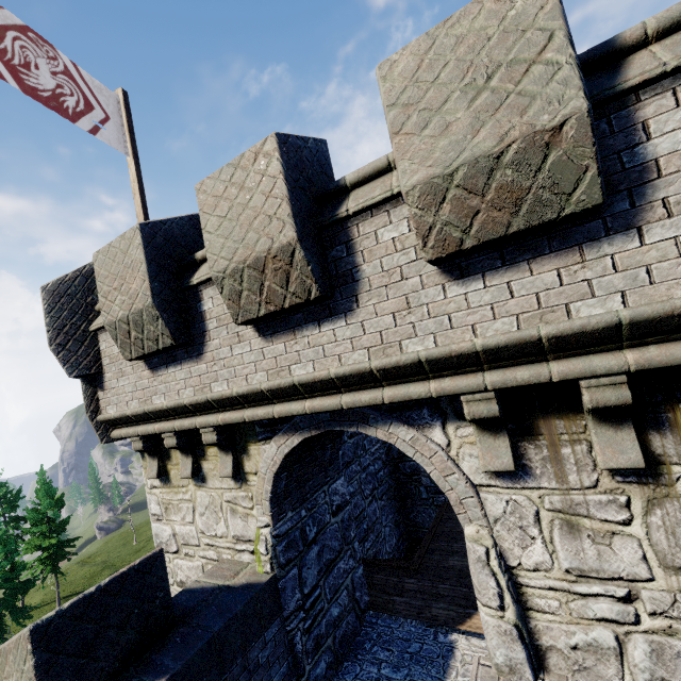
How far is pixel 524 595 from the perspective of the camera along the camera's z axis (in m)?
3.52

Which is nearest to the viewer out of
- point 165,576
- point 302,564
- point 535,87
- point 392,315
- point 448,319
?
point 535,87

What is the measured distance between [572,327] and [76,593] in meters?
50.0

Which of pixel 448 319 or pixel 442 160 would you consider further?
pixel 448 319

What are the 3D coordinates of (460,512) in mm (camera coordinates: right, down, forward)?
(1316, 1890, 3744)

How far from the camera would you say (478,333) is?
3.17 m

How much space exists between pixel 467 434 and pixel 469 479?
489mm

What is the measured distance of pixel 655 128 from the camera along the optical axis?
2.51m

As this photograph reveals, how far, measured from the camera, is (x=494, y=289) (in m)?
3.09

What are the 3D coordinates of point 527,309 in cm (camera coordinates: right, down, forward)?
(163, -27, 297)

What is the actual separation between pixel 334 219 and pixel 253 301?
4.38 feet

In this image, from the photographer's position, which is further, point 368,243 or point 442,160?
point 368,243

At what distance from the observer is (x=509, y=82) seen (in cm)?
252

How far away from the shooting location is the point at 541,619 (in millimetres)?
3453

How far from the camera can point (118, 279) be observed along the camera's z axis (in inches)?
201

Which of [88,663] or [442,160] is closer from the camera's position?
[442,160]

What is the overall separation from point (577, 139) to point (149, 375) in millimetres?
6230

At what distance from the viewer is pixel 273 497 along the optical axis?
516 centimetres

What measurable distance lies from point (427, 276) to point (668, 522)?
9.84 ft

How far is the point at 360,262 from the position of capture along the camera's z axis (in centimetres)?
373

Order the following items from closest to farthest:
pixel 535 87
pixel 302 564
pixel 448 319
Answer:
pixel 535 87 < pixel 448 319 < pixel 302 564

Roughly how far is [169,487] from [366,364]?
5059 mm

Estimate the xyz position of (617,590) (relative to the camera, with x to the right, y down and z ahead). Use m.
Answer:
(2.55, 2.30, 3.13)
